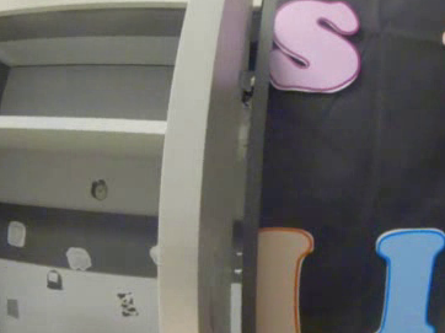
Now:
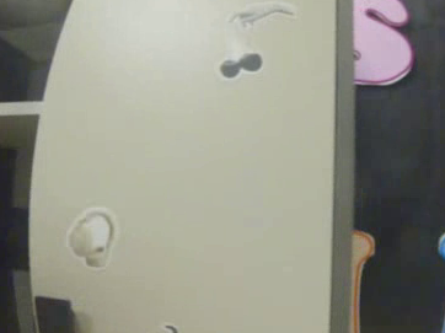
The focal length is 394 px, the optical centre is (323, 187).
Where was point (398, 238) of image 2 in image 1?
[336, 237]
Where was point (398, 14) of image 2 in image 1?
[349, 22]
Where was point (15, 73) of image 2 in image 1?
out of view
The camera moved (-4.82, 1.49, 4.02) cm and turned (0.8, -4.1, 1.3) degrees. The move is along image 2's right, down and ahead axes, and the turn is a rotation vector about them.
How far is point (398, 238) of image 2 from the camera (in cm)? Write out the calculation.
Match in image 1: (336, 237)
Lens distortion: too large to triangulate
Estimated depth ≈ 66.1 cm
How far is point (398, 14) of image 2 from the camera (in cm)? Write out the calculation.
Match in image 1: (349, 22)
Lens distortion: too large to triangulate
Estimated depth ≈ 68.8 cm
